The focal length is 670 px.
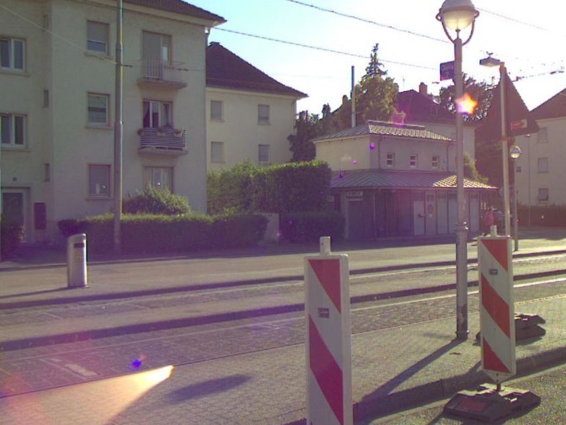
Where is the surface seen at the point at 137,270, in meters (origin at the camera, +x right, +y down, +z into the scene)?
(-3.85, 1.48, 17.90)

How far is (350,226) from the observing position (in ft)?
112

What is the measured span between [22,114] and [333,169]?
16962 mm

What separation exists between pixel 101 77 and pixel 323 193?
11.1 m

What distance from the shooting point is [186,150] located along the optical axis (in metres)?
29.8

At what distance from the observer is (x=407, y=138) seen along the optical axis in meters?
37.2

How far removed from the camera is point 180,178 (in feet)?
100

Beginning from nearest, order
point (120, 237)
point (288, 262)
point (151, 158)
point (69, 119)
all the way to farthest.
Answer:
point (288, 262) → point (120, 237) → point (69, 119) → point (151, 158)

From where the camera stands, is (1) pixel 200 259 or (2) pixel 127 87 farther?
(2) pixel 127 87

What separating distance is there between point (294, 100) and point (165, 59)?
74.8ft

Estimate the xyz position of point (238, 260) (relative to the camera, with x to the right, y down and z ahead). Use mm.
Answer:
(-1383, 1433, 20847)

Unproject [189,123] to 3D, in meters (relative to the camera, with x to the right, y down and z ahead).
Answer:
(-4.27, -3.95, 30.80)

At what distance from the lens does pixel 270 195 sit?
3330 centimetres

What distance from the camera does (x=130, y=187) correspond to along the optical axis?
28.9m

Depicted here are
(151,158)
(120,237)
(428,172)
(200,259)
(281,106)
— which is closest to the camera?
(200,259)

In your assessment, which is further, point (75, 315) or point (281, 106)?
point (281, 106)

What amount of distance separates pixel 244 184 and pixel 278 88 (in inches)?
698

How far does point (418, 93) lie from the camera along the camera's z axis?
77383 mm

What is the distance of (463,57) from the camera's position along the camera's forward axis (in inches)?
293

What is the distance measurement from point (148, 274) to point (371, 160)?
2045 centimetres

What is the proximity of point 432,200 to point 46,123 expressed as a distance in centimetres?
1967

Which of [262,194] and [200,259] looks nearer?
[200,259]

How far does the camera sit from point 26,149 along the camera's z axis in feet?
87.8
